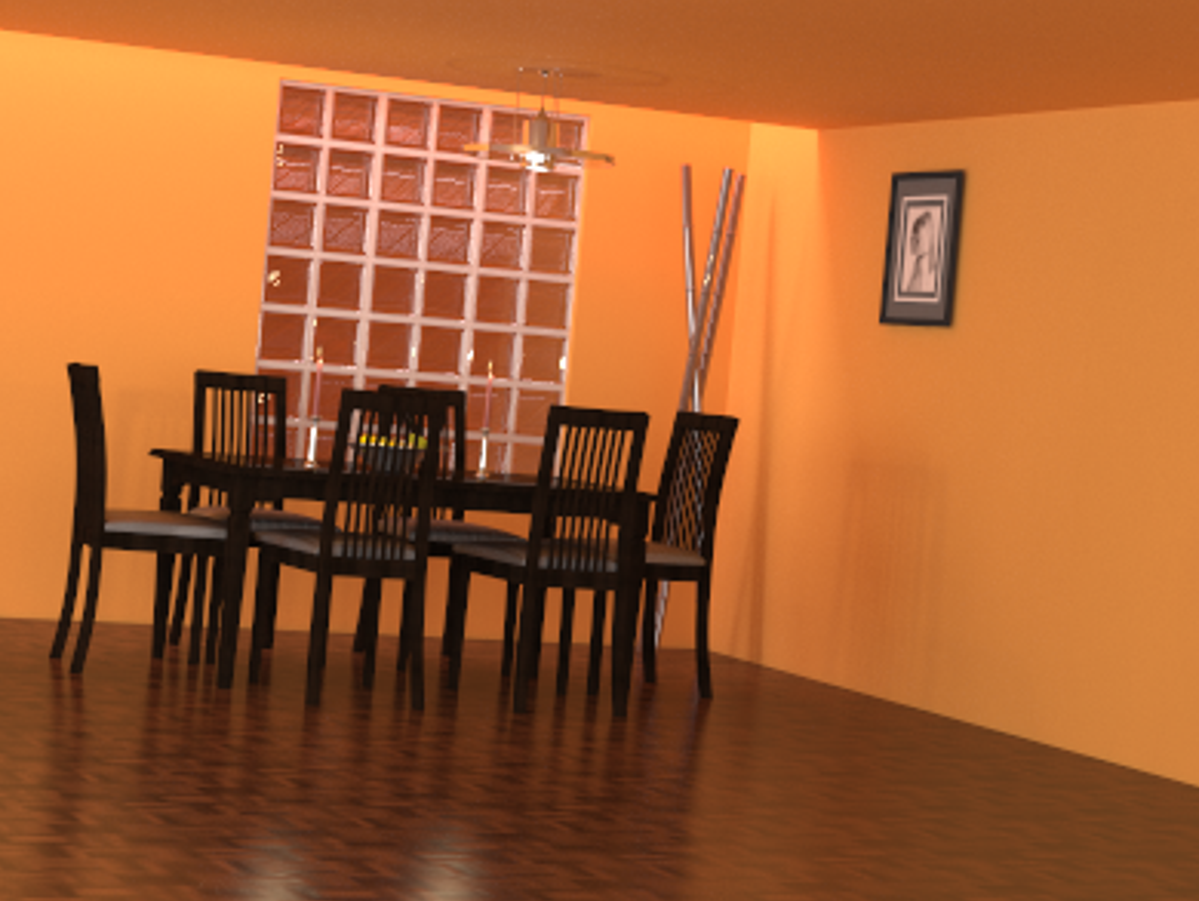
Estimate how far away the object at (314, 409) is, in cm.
731.3
